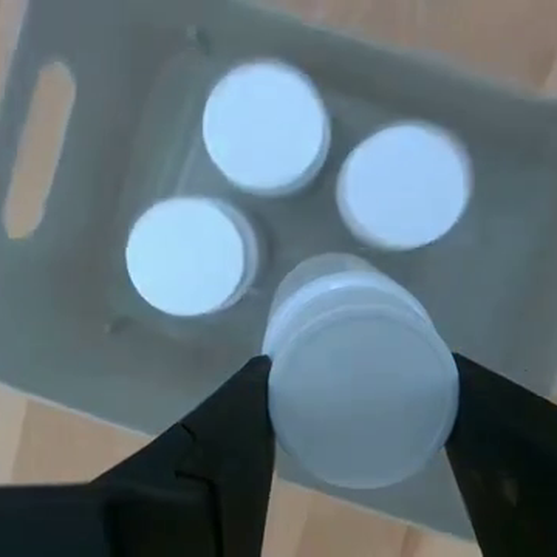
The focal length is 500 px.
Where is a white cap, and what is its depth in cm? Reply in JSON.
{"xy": [403, 186], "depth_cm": 14.6}
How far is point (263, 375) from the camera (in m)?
0.095
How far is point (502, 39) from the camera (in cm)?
21.0
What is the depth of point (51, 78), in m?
0.219
